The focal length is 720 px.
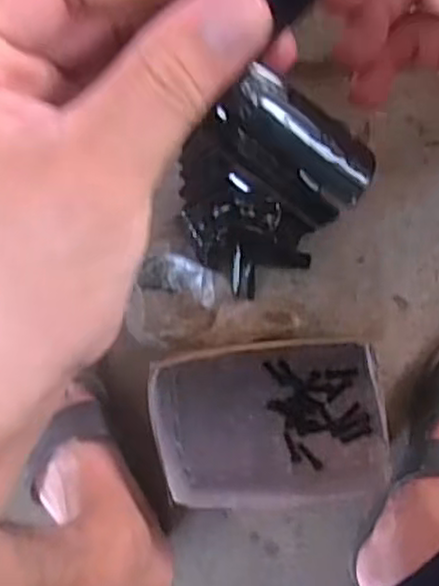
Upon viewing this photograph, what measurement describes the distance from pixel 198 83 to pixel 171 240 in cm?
52.1

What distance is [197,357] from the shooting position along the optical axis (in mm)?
635

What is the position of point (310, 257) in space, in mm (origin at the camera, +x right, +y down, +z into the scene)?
(88, -34, 690)

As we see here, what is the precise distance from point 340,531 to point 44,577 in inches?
12.61

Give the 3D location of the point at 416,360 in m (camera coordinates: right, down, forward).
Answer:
(0.193, 0.066, 0.695)

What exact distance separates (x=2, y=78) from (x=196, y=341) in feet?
1.635

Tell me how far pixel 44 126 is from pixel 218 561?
1.990 ft

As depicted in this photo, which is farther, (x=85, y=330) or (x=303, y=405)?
(x=303, y=405)

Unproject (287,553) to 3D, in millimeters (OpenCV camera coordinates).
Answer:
(68, 258, 708)

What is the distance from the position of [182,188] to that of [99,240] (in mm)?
466

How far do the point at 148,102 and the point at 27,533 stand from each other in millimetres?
386

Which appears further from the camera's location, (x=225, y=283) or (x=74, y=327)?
(x=225, y=283)

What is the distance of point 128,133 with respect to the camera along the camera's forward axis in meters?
0.188

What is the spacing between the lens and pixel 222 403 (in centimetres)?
71.1

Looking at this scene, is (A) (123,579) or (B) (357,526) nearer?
(A) (123,579)

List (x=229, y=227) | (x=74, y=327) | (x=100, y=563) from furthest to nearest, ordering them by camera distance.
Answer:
1. (x=229, y=227)
2. (x=100, y=563)
3. (x=74, y=327)

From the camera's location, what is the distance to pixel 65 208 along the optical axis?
0.184 m

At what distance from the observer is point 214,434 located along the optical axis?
71.2 centimetres

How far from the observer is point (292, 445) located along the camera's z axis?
0.707 metres

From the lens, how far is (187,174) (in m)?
0.650

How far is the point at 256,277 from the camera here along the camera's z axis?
2.345 ft

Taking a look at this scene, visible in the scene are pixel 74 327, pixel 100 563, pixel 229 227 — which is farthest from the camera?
pixel 229 227

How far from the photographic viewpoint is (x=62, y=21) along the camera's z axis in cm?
20.5
